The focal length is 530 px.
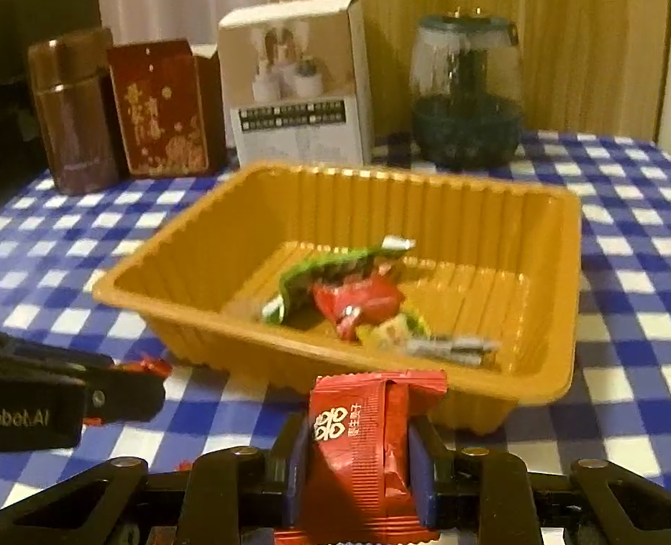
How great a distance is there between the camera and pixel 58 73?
1.770 ft

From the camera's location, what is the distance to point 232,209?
42.0 cm

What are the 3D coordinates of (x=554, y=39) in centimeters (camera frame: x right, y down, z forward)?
(26.7, -29.1, 58.3)

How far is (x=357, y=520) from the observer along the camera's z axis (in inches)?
4.94

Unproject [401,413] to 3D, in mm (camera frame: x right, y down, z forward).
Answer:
(18, 38, 141)

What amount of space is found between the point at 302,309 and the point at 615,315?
0.723 feet

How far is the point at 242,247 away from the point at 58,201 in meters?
0.328

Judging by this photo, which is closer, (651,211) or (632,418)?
(632,418)

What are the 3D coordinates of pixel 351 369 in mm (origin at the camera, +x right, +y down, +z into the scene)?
(8, 48, 264)

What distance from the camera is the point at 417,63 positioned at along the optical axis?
535 mm

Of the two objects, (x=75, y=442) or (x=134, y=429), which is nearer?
(x=75, y=442)

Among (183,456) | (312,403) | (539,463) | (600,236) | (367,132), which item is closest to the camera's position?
(312,403)

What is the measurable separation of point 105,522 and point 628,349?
33.3 centimetres

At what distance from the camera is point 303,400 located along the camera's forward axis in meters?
0.305

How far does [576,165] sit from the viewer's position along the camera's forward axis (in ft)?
1.860

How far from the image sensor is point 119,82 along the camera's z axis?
0.553 meters

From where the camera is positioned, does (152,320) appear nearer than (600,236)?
Yes

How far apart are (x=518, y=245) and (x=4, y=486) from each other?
1.260ft

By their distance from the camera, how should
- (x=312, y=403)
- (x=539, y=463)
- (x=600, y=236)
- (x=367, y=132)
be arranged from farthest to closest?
(x=367, y=132) → (x=600, y=236) → (x=539, y=463) → (x=312, y=403)

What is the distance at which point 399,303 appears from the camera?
340 millimetres

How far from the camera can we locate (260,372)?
313 mm

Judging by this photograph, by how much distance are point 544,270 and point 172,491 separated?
30.5 cm

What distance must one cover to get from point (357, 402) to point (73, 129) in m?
0.565
